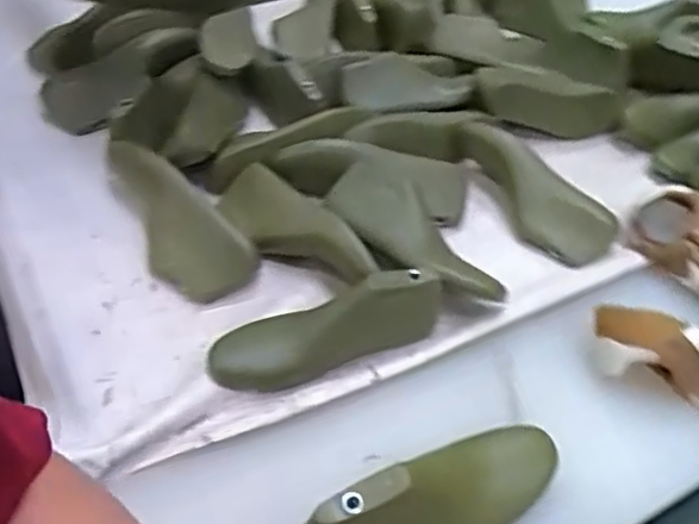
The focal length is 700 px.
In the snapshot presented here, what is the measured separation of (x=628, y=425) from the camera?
686mm

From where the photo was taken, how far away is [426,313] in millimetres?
715

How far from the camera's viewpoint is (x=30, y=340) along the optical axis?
70.3cm

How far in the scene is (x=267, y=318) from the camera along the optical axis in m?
0.717

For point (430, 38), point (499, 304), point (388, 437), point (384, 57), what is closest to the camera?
point (388, 437)

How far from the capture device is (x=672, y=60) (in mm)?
989

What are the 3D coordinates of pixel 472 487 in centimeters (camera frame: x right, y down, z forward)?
(10.3, 19.0, 58.6)

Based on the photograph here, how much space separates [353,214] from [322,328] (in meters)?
0.199

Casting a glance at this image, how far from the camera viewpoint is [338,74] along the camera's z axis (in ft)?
3.159

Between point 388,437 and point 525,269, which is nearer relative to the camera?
point 388,437

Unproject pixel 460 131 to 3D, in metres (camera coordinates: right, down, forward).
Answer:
(0.146, -0.172, 0.918)

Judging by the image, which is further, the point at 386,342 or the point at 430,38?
the point at 430,38

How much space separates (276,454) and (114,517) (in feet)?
0.964

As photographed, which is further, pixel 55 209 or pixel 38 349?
pixel 55 209

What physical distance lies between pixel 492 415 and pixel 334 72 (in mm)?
524

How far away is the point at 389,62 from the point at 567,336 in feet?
1.569

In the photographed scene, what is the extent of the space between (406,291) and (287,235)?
155 millimetres

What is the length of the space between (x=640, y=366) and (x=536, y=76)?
0.433 m

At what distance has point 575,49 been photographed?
1.079 metres

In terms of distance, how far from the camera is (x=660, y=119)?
1.036 m

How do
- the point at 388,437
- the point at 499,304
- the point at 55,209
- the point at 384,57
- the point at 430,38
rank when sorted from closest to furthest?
1. the point at 388,437
2. the point at 499,304
3. the point at 55,209
4. the point at 384,57
5. the point at 430,38

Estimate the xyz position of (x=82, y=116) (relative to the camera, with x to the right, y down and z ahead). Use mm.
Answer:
(-329, -180, 875)

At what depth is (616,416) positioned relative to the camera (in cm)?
68.8
